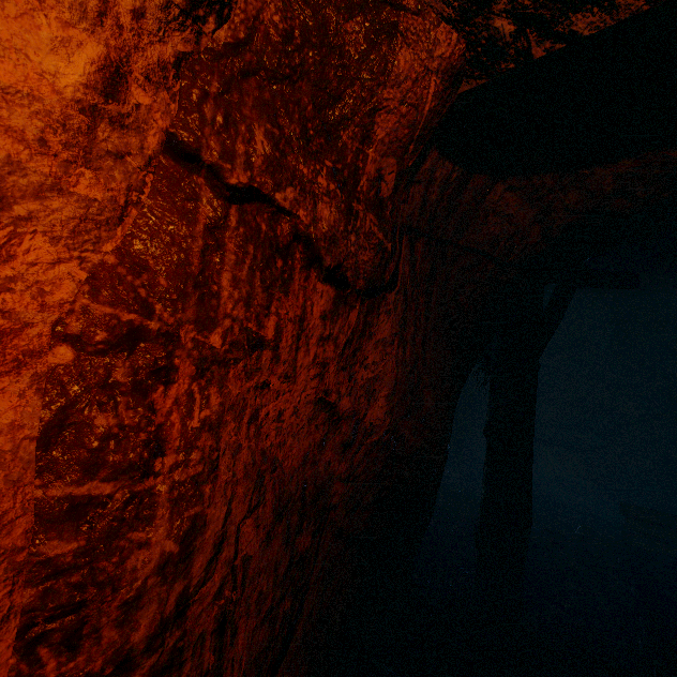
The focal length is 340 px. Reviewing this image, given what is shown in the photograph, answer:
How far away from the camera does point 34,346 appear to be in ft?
2.81

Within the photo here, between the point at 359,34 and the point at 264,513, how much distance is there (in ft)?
6.65

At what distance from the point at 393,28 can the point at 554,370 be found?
8.47 m

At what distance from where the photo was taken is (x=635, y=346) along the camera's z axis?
7.18 metres

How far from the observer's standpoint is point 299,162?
4.70ft

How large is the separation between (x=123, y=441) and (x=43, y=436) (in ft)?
0.59

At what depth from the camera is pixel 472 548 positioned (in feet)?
18.4

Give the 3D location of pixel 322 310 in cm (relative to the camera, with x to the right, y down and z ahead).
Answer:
(-7, -13, 160)

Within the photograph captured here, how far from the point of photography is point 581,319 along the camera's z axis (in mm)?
7756

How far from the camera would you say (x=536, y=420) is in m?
8.38

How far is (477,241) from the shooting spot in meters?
3.03

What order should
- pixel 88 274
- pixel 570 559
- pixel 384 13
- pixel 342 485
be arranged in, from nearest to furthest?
pixel 88 274, pixel 384 13, pixel 342 485, pixel 570 559

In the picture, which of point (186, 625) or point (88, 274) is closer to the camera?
point (88, 274)

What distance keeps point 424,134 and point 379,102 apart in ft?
1.03

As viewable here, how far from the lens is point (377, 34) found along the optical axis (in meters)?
1.40

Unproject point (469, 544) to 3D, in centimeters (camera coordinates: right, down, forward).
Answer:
(217, 342, 568)

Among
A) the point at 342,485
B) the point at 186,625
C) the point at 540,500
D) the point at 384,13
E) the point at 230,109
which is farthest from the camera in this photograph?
the point at 540,500

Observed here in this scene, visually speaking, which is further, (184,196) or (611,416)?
(611,416)

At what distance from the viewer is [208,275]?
3.81ft

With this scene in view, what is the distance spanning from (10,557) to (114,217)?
0.89 meters

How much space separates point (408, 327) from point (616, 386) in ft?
24.0

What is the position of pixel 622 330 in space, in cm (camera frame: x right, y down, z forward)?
(586, -16, 708)

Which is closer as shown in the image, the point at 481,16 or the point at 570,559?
the point at 481,16
